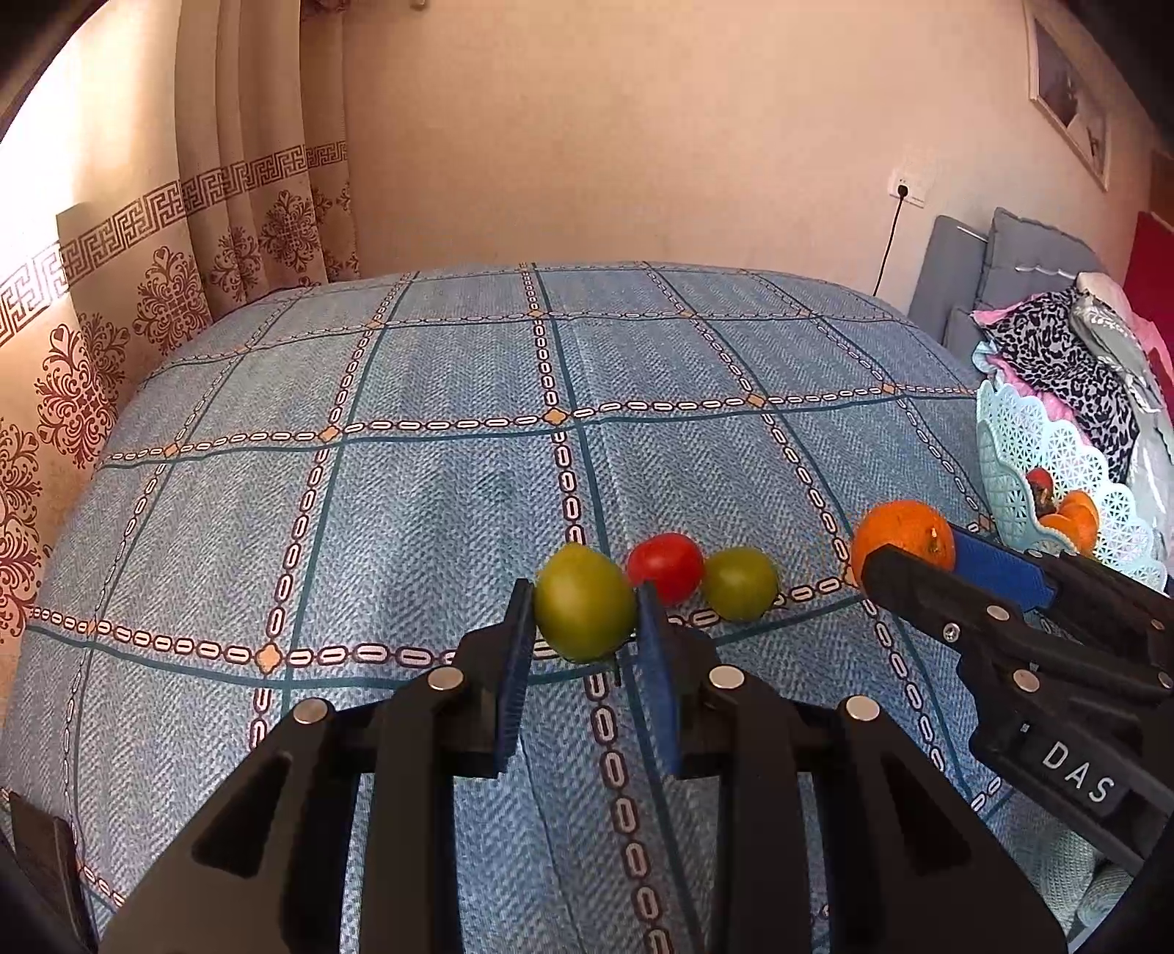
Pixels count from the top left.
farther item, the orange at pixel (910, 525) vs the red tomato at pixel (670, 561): the red tomato
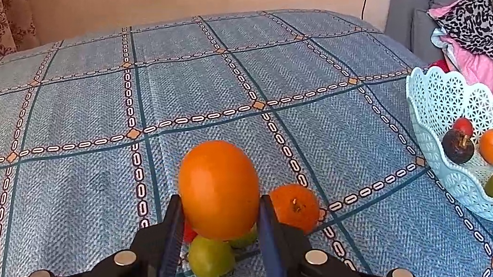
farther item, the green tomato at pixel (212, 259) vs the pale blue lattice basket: the pale blue lattice basket
